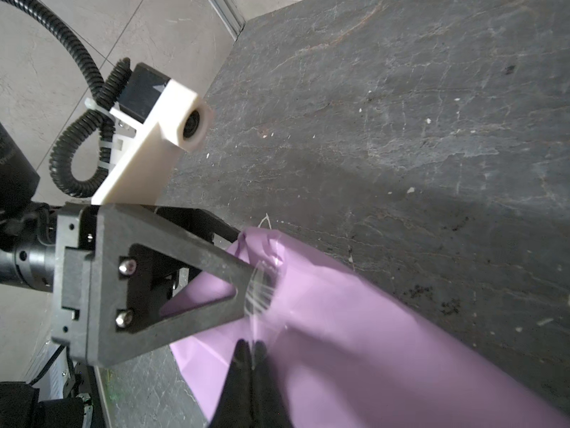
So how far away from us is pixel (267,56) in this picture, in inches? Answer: 17.8 in
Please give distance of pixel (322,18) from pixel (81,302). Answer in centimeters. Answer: 48.1 cm
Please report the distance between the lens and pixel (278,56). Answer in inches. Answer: 17.0 in
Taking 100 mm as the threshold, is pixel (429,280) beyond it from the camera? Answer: Yep
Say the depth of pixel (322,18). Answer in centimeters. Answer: 40.4 cm
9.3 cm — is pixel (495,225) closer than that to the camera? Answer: Nope
